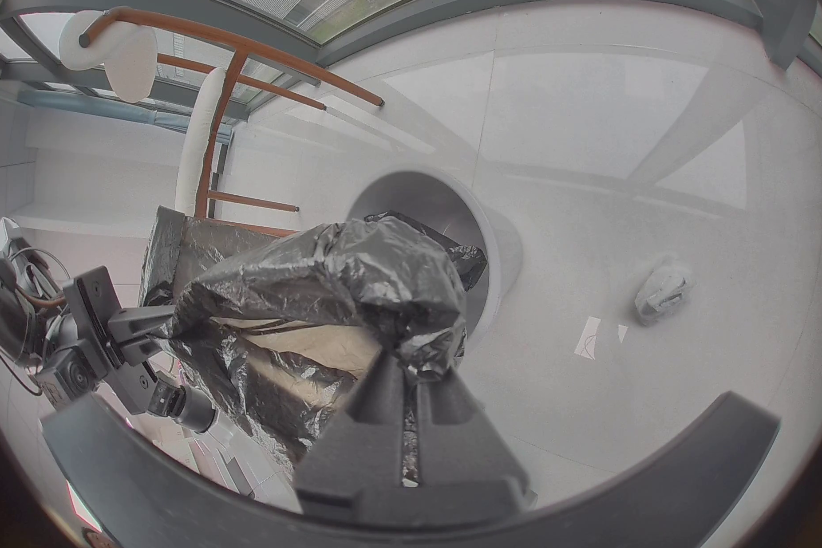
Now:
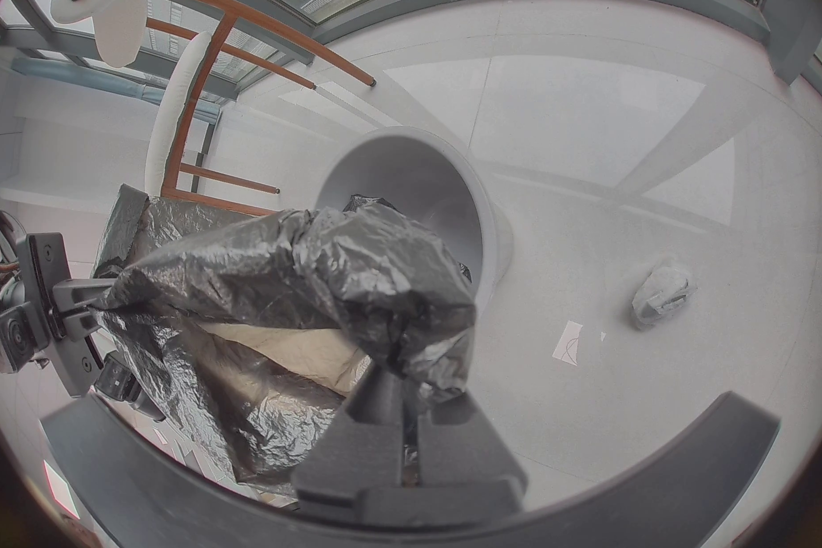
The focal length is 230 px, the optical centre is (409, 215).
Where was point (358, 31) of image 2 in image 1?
[362, 50]
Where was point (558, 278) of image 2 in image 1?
[566, 281]
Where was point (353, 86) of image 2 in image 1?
[363, 106]
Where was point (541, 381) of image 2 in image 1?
[555, 377]
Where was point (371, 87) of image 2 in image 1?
[380, 106]
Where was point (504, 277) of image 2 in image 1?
[516, 282]
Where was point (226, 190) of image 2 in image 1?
[244, 212]
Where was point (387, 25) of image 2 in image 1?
[390, 43]
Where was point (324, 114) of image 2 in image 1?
[337, 134]
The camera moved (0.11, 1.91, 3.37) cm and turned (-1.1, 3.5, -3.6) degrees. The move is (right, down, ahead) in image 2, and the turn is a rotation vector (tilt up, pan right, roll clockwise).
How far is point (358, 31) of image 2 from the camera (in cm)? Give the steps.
Match in image 1: (362, 50)
Lens distortion: too large to triangulate
Depth by eye ~ 65.8 cm
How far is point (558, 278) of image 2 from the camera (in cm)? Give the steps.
Match in image 1: (566, 281)
Lens distortion: too large to triangulate
Depth by eye ~ 30.4 cm
